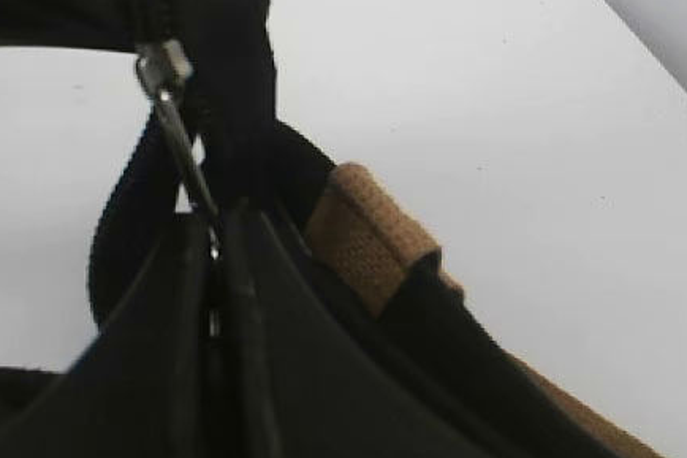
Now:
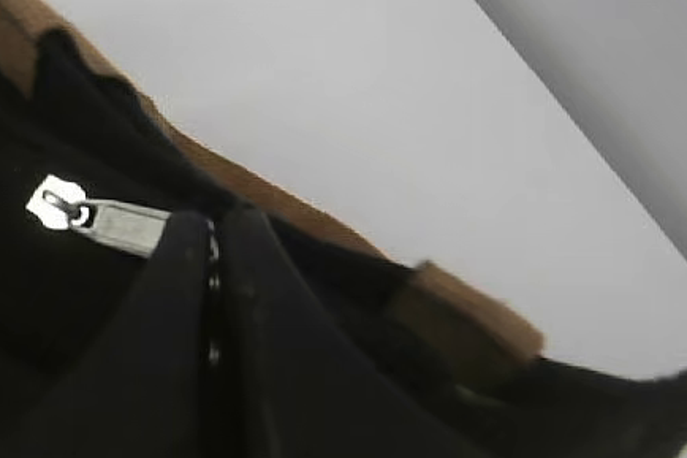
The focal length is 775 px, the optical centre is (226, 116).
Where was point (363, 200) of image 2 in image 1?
[638, 400]
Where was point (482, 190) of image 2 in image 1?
out of view
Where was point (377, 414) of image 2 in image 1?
on the gripper
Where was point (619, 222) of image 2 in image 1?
out of view
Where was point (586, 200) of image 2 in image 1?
out of view
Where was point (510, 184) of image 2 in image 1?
out of view
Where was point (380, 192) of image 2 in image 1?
[658, 392]
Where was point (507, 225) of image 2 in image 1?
out of view
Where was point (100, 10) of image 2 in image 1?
[331, 150]
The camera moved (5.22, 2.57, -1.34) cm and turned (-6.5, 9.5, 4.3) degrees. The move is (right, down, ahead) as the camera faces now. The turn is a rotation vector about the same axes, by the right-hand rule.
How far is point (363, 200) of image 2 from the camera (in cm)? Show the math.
Match in image 1: (638, 400)
Lens distortion: small
Corrected for the turn = (638, 400) rotated by (6.5, -9.5, -4.3) degrees = (490, 264)
Disparity in x = 490 − 363 = 127 px
Pixels from centre = 490 − 226 = 264 px
Depth = (focal length × move right − pixels from centre × move ahead) ÷ disparity = (775 × 5.22 − 264 × (-1.34)) ÷ 127 = (4045.5 − (-353.76)) ÷ 127 = 4399.26 ÷ 127 = 34.6 cm
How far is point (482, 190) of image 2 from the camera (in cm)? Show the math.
Match in image 1: out of view, so can't triangulate
Estimated depth ≈ 36.3 cm
